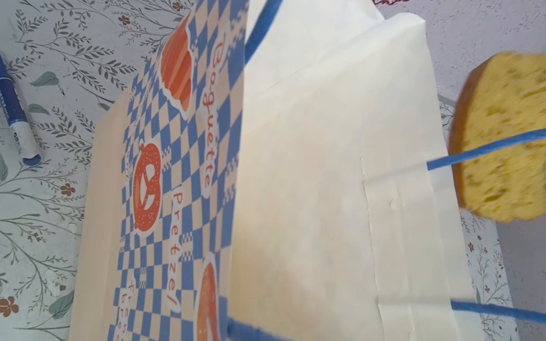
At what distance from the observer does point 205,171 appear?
0.358ft

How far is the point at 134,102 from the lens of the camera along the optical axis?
0.193 m

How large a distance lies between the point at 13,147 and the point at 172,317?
31.9 cm

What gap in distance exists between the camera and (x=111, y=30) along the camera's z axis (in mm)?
409

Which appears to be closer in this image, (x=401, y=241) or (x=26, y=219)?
(x=401, y=241)

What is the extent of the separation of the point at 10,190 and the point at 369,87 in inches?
14.14

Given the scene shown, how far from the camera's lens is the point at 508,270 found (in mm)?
758

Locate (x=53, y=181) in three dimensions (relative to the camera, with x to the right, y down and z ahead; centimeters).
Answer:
(-24.9, 1.1, 30.6)

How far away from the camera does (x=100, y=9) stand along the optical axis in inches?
16.17

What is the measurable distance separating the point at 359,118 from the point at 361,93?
16 mm

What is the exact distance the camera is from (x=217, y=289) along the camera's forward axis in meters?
0.087

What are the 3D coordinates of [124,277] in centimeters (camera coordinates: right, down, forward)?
(-9.0, 6.0, 16.4)

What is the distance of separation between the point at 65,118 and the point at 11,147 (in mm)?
66

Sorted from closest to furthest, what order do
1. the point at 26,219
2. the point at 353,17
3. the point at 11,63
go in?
the point at 353,17
the point at 26,219
the point at 11,63

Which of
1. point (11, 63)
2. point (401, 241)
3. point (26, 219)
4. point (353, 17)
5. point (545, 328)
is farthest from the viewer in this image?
point (545, 328)

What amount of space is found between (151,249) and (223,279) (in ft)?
0.246

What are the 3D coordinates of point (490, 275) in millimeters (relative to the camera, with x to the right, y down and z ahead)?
(433, 205, 679)

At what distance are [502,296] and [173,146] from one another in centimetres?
77.9

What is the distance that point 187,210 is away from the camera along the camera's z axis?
0.386 feet

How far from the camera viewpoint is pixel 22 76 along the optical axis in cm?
32.6

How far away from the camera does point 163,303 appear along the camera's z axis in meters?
0.121

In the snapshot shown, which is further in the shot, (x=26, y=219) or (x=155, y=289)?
(x=26, y=219)

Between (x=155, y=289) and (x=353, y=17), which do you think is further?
(x=353, y=17)
